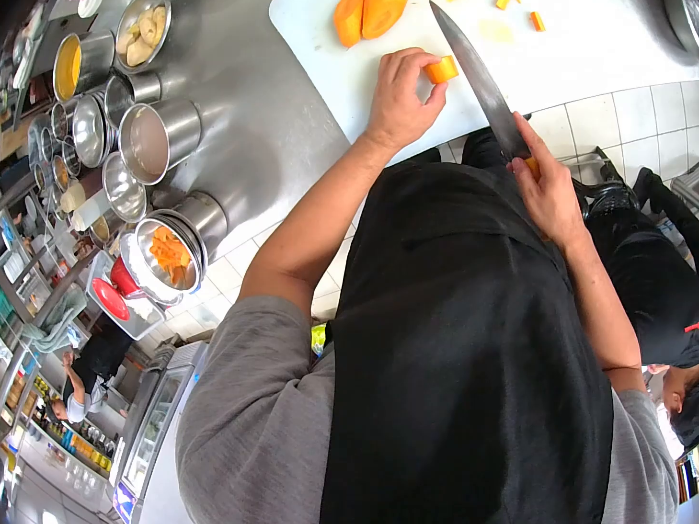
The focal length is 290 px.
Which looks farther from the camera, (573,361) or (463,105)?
(463,105)

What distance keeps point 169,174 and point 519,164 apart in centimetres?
64.6

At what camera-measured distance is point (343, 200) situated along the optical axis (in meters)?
0.37

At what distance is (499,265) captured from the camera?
26.2cm

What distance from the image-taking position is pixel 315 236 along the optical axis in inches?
14.29

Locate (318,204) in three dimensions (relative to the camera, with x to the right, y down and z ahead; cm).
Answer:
(-3.9, -7.1, 36.2)

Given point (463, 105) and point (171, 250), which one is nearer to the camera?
point (463, 105)

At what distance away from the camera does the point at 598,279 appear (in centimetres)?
27.4

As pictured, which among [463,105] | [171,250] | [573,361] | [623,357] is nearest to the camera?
[573,361]

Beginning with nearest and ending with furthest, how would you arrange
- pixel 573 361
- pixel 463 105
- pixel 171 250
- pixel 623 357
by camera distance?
pixel 573 361 < pixel 623 357 < pixel 463 105 < pixel 171 250

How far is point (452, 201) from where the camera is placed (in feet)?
1.41

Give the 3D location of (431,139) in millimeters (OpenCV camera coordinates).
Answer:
(118, -186, 402)

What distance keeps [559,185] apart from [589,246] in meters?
0.09

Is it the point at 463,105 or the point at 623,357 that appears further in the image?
the point at 463,105

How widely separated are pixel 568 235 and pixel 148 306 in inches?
59.06

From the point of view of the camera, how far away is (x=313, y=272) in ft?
1.25

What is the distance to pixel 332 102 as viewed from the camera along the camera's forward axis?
0.40 metres

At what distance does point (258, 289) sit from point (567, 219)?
1.258 ft

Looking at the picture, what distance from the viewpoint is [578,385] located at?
166 mm

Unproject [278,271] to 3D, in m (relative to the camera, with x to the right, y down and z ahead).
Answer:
(-0.085, 0.011, 0.345)

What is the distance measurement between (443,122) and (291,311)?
1.089 feet

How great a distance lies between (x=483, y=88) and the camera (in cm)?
29.1

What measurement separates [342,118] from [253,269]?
254mm
